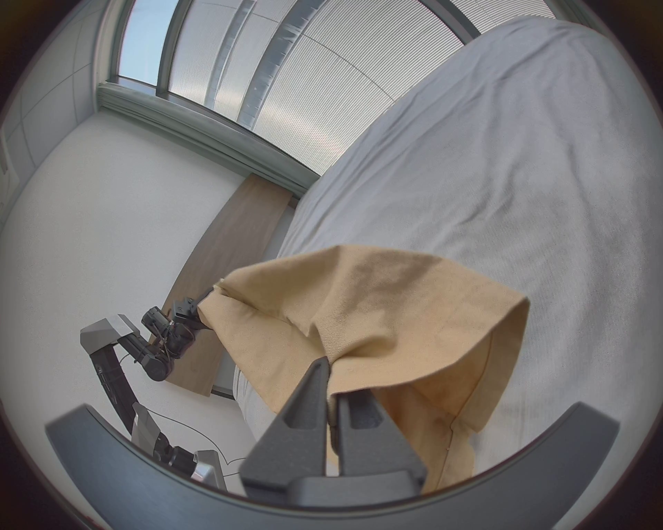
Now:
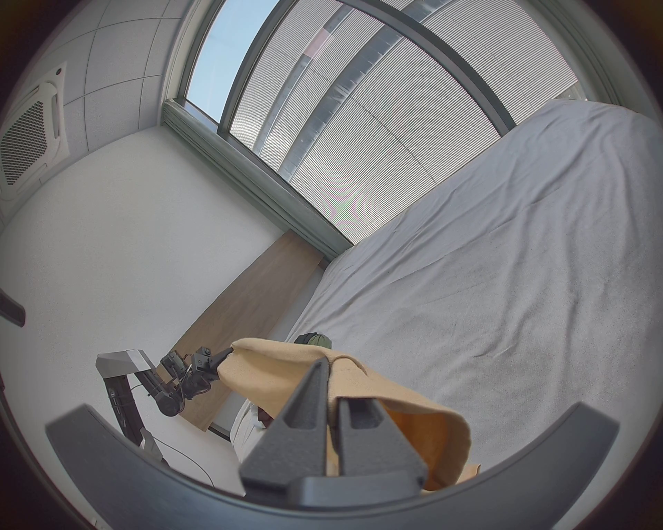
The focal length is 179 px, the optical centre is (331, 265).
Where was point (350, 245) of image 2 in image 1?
[318, 177]
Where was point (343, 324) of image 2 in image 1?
[315, 245]
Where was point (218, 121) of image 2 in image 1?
[155, 84]
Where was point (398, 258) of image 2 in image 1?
[364, 167]
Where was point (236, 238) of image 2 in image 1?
[197, 195]
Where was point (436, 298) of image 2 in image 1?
[406, 183]
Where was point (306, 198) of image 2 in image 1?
[263, 137]
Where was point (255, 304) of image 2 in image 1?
[229, 255]
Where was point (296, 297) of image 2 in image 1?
[271, 240]
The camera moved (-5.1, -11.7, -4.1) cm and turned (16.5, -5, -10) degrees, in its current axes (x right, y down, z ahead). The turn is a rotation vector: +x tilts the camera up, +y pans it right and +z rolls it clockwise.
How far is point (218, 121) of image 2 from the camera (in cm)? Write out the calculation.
In image 1: (155, 84)
Lens distortion: too large to triangulate
Estimated depth ≈ 127.5 cm
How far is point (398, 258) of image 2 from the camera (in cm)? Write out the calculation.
In image 1: (364, 167)
Lens distortion: too large to triangulate
Estimated depth ≈ 67.7 cm
